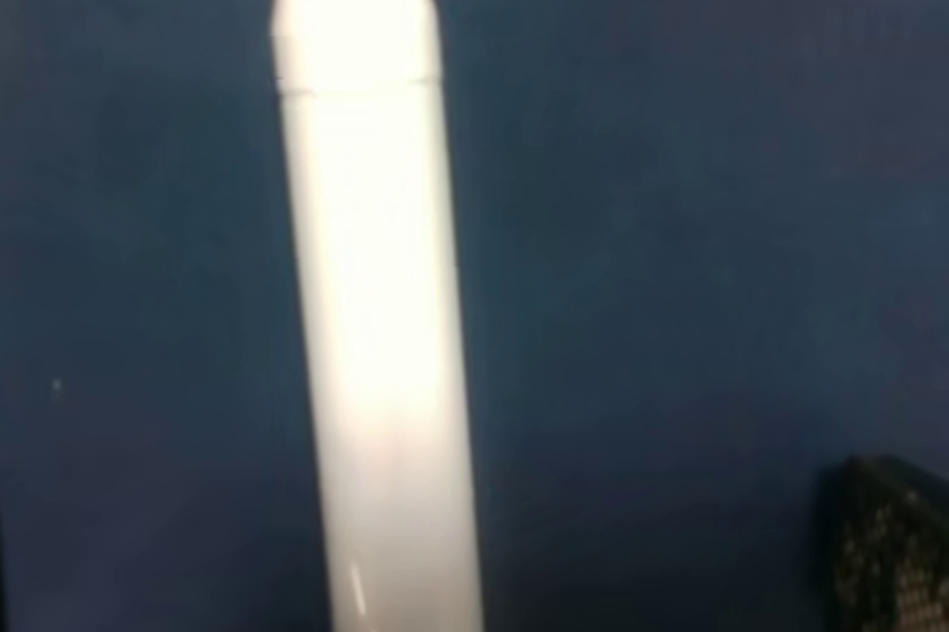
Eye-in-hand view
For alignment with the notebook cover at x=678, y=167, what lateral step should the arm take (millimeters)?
32mm to the right

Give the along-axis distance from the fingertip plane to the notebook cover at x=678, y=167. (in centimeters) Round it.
2cm

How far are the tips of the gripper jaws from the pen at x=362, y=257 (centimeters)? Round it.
3cm

